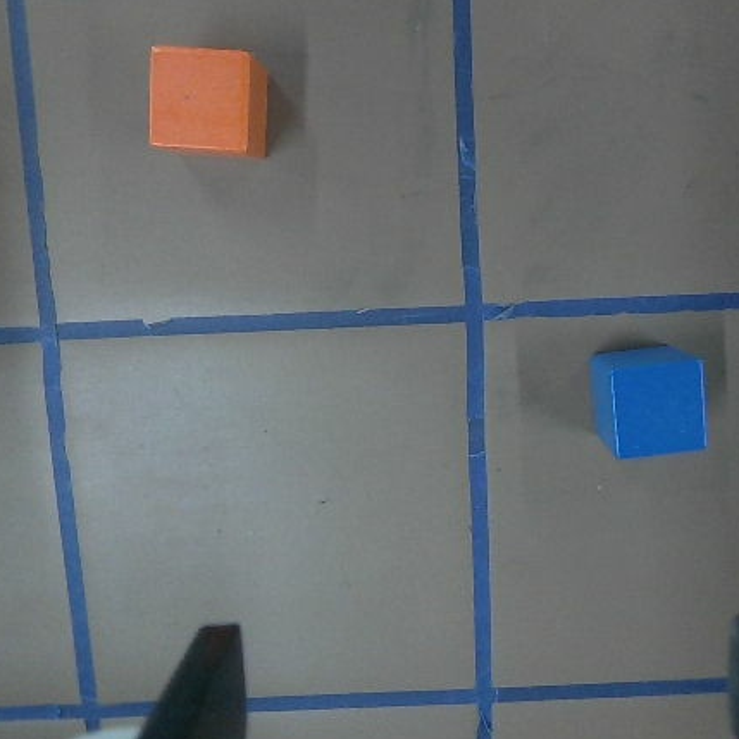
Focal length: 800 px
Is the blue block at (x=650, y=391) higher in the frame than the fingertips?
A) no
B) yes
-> B
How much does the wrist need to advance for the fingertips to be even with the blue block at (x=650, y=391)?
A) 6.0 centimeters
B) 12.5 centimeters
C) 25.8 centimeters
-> C
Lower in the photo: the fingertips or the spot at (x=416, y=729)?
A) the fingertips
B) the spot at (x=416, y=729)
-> B
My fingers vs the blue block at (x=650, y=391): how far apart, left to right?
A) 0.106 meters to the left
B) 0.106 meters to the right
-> B
